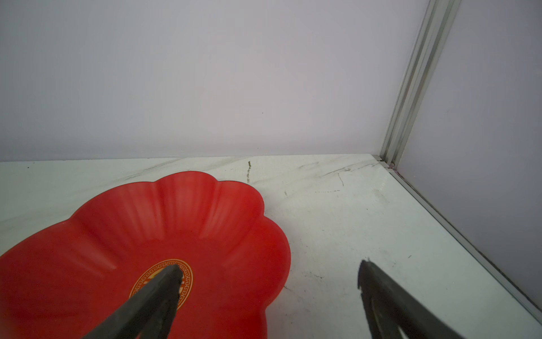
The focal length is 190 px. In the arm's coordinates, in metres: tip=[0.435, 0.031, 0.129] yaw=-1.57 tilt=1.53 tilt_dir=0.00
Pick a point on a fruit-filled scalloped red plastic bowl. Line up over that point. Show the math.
Fruit-filled scalloped red plastic bowl: at (190, 220)
Going straight down, the gripper lands at: (265, 333)
Error right in the image: about -0.100 m
Error up in the image: about 0.132 m
Image right, in the arm's axes = (cos(yaw), sin(yaw)) = (cos(-1.57), sin(-1.57)) = (0.001, -1.000)
Image up, in the arm's axes = (-sin(yaw), cos(yaw)) = (1.000, 0.001)
Move = error right * image right + error up * image up = -0.100 * (0.001, -1.000) + 0.132 * (1.000, 0.001) = (0.132, 0.100) m
Goal = tip + move = (0.435, 0.031) + (0.132, 0.100) = (0.567, 0.131) m
Distance to move = sqrt(0.132^2 + 0.100^2) = 0.166 m
Lined up before the move (within 0.02 m)? 0.166 >= 0.02, so no
